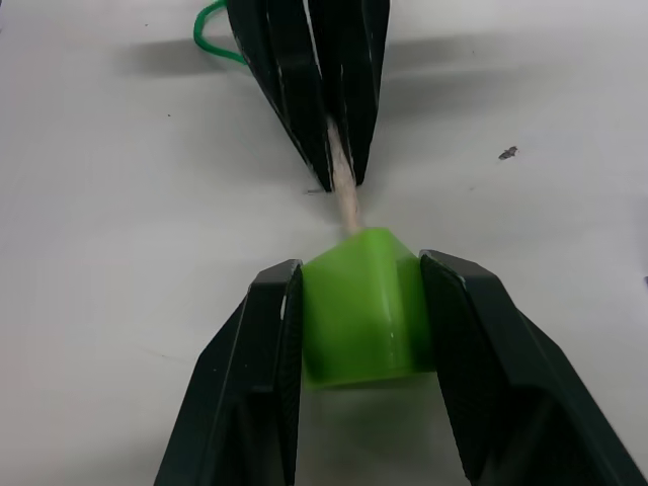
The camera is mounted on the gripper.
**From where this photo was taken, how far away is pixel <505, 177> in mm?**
119mm

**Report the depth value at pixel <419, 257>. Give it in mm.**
96mm

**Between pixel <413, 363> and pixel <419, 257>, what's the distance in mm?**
29mm

